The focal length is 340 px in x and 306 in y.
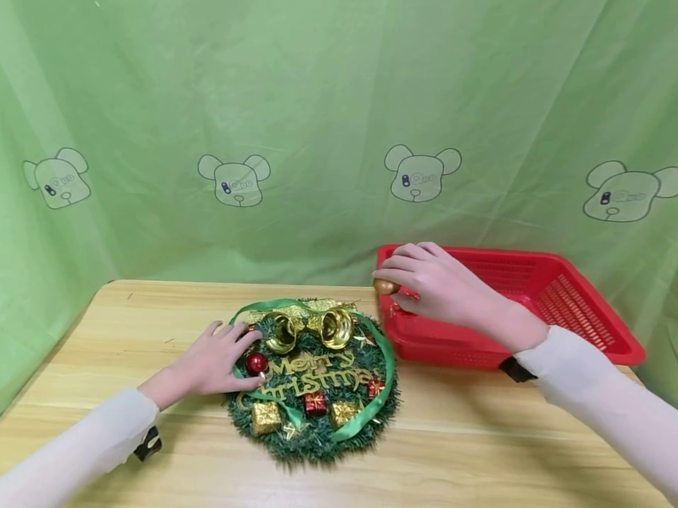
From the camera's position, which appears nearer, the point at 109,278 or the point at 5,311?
the point at 5,311

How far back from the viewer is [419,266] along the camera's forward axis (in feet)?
1.391

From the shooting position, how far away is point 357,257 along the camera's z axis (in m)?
0.742

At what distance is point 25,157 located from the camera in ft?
1.478

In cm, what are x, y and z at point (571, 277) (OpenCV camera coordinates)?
(40.9, 4.7, 68.3)

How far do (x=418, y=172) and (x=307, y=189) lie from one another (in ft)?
0.632

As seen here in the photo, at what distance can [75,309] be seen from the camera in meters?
0.598

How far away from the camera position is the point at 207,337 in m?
0.509

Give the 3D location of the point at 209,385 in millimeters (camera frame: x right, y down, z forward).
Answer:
(-180, 204, 456)

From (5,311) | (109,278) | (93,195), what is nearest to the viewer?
(5,311)

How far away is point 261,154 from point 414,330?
0.427 metres

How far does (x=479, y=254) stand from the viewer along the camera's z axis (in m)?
0.730

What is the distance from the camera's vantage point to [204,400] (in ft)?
1.697

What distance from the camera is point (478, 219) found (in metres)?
0.676

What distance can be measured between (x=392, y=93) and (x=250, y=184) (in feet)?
0.895

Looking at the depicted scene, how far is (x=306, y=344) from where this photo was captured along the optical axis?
1.991 ft

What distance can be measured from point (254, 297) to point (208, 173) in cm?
30.4

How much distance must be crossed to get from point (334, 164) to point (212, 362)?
40.2cm

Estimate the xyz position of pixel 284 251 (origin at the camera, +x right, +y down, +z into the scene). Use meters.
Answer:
(-0.116, -0.006, 0.709)

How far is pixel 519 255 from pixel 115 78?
2.480ft

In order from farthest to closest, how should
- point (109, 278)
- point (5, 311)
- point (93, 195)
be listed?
point (109, 278)
point (93, 195)
point (5, 311)

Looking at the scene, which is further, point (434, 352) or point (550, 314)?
point (550, 314)
